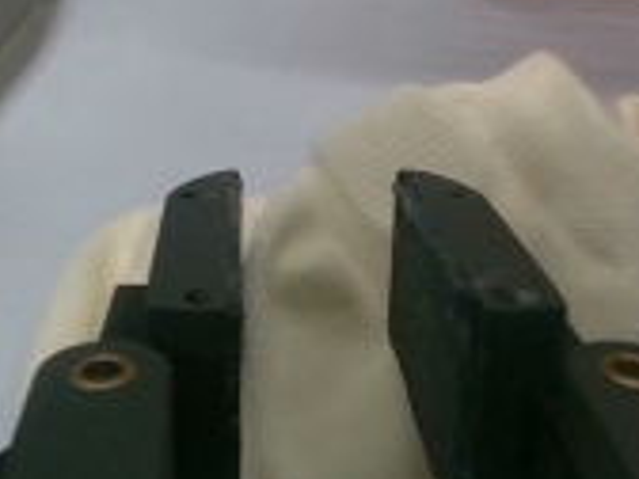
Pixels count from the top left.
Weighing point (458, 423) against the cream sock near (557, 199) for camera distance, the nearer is point (458, 423).
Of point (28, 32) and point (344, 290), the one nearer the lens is point (344, 290).
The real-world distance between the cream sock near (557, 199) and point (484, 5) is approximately 3 inches.
